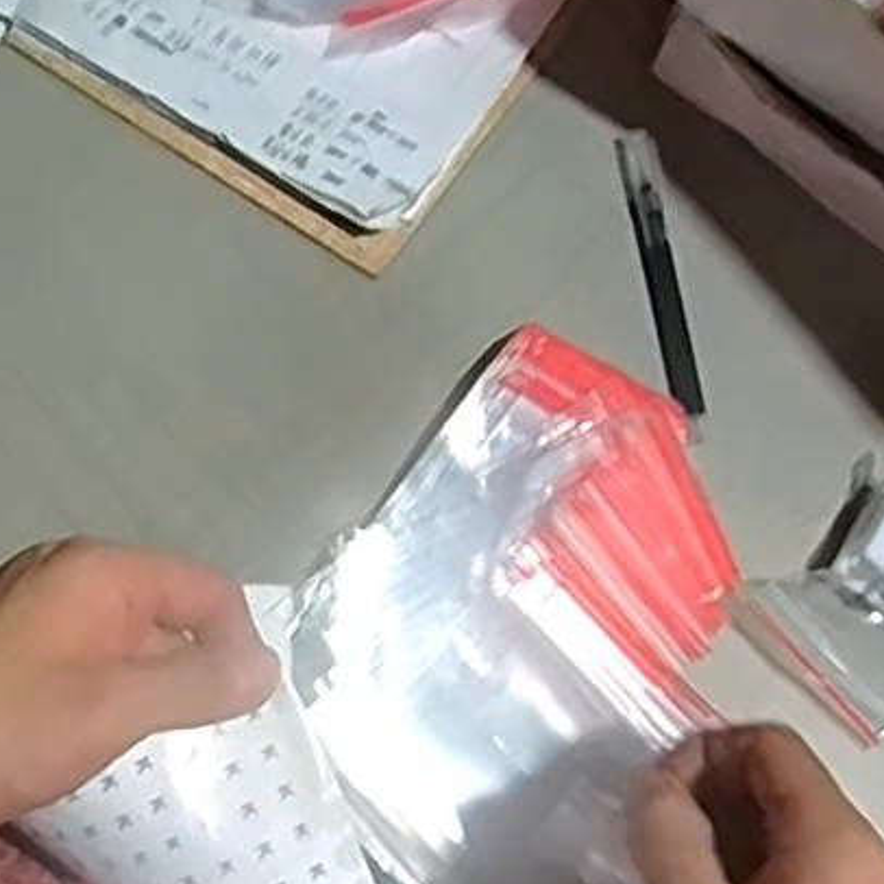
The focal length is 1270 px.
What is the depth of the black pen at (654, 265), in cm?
52.7
